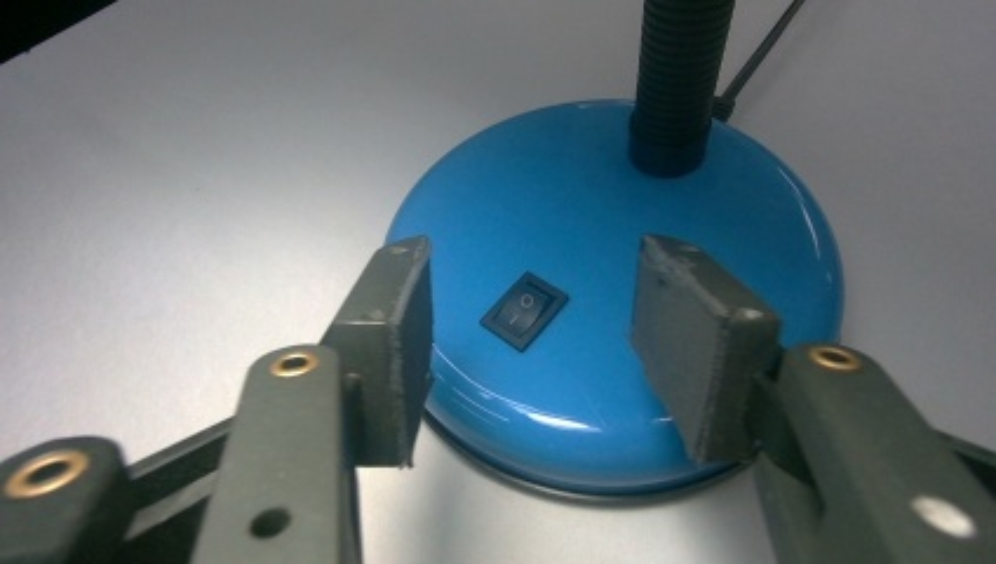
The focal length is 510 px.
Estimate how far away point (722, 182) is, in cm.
15.6
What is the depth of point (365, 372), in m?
0.077
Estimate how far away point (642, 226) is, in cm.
15.1
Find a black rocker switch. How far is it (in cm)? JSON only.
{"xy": [517, 320], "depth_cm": 13.8}
